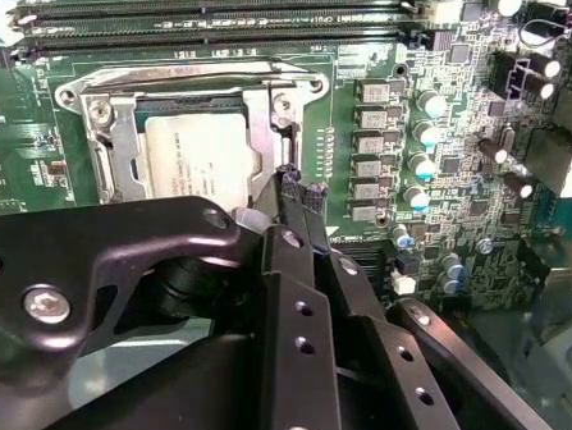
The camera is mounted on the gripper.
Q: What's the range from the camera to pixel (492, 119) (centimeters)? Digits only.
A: 21.1
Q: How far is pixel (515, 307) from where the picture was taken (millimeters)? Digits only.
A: 263
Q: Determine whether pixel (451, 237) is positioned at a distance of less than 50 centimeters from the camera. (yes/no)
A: yes
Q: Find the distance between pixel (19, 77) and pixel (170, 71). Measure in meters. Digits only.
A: 0.056
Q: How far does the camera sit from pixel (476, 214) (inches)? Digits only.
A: 9.1
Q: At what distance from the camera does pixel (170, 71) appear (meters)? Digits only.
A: 0.185
